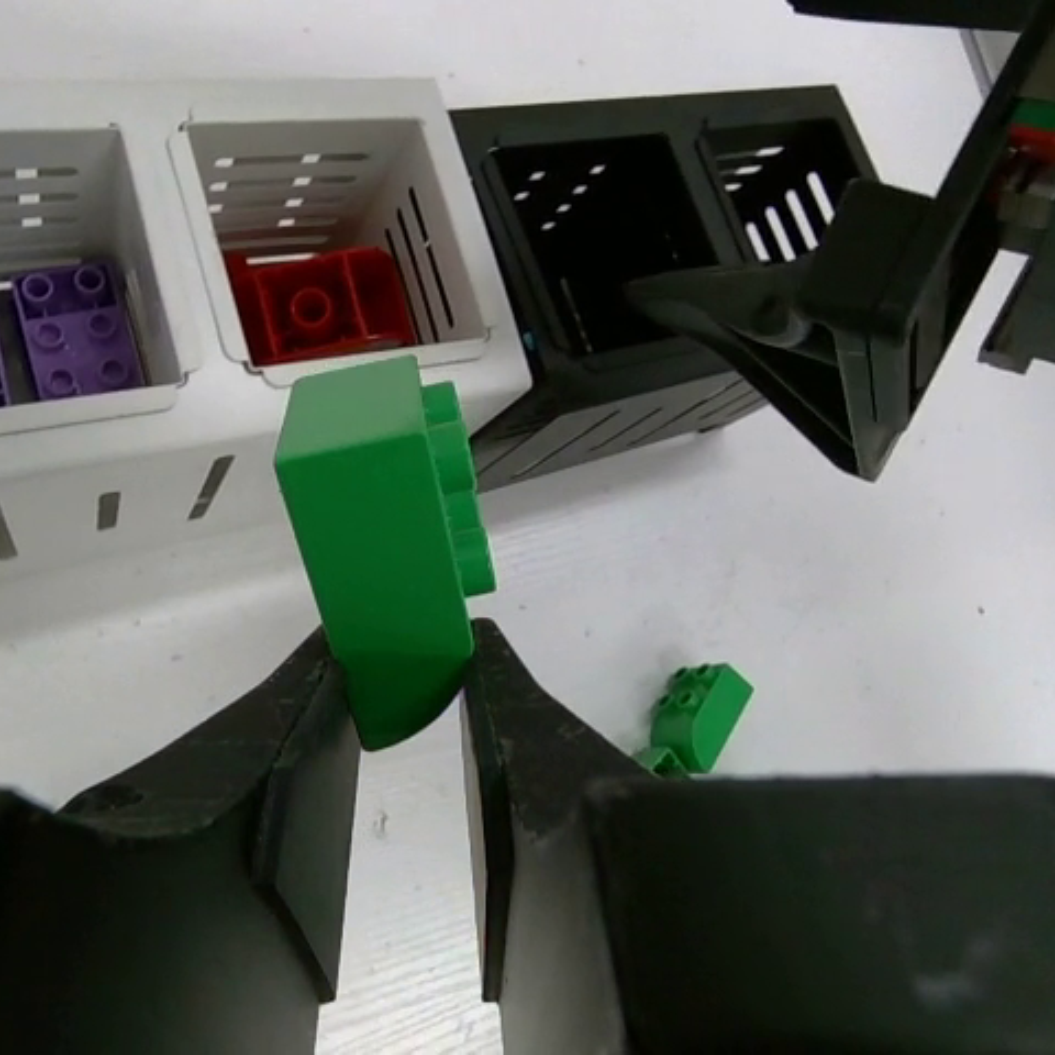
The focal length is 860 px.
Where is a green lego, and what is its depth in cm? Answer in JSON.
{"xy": [374, 467], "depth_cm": 10.5}
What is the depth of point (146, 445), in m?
0.217
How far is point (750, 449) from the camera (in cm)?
46.3
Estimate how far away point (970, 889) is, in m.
0.031
